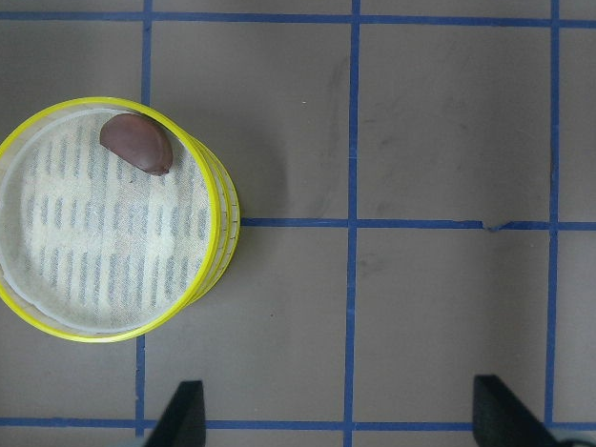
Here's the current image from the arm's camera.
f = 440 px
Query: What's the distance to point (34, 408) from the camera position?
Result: around 52.1 cm
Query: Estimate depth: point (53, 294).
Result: around 42.8 cm
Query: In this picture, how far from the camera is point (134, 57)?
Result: around 51.3 cm
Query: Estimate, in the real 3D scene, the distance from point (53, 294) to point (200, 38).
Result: around 32.0 cm
